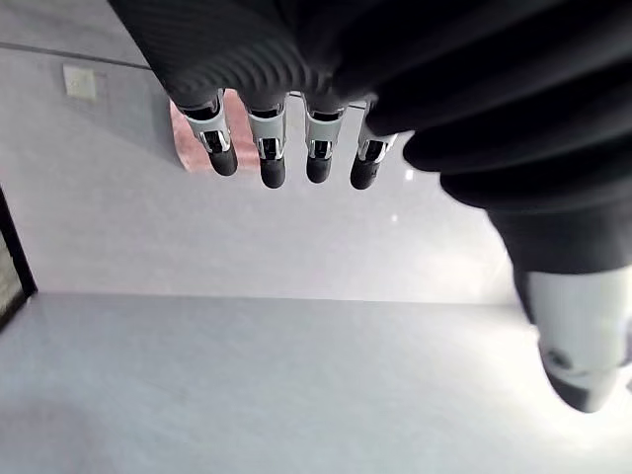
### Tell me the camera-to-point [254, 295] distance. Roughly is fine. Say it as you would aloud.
nine hundred ninety-five millimetres

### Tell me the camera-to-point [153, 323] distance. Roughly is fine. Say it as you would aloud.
eight hundred sixty-nine millimetres

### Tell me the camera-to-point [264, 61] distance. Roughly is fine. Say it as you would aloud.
seventy-six millimetres

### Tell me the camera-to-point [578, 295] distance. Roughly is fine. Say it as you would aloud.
one hundred fifteen millimetres

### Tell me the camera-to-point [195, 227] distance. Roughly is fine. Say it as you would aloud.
eight hundred ninety millimetres

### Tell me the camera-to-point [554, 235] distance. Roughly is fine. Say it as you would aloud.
ninety-nine millimetres

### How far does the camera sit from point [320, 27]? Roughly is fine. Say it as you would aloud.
sixty millimetres

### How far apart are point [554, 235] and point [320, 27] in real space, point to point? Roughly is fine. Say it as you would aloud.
ninety-five millimetres

